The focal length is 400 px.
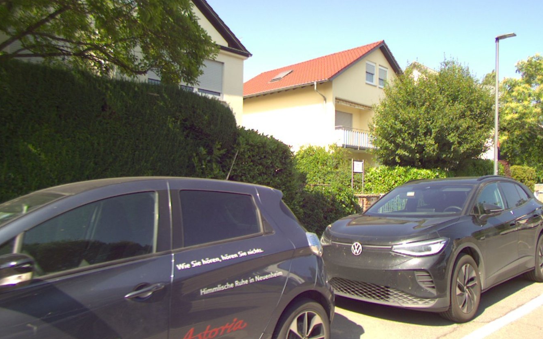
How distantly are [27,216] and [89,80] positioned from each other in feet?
16.9

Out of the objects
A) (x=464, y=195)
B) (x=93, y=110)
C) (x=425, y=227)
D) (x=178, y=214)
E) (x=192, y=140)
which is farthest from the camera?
(x=192, y=140)

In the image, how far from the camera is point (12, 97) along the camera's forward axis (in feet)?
19.4

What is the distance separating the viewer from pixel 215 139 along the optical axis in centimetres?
807

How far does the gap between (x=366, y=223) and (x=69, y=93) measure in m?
4.94

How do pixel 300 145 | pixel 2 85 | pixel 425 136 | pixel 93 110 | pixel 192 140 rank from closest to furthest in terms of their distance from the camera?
pixel 2 85, pixel 93 110, pixel 192 140, pixel 425 136, pixel 300 145

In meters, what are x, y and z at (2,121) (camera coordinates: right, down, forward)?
(-3.88, -0.66, 5.82)

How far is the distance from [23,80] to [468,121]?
13.9 metres

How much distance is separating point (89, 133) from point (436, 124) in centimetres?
1242

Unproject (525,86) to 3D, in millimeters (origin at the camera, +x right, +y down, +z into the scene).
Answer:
(17116, -5340, 27607)

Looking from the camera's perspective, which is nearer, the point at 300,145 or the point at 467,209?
the point at 467,209

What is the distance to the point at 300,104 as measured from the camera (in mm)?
23894

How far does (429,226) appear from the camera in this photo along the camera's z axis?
4.43 m

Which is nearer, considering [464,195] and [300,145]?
[464,195]

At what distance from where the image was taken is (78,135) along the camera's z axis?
651cm

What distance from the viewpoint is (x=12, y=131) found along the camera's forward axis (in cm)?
592

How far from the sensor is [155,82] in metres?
7.70

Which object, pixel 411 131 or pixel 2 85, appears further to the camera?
pixel 411 131

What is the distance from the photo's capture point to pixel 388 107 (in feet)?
51.8

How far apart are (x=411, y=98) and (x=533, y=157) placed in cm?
2165

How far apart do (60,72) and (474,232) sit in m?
6.30

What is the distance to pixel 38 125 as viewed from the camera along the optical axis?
616 cm

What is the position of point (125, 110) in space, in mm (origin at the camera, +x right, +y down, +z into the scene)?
(-2507, -974, 6944)
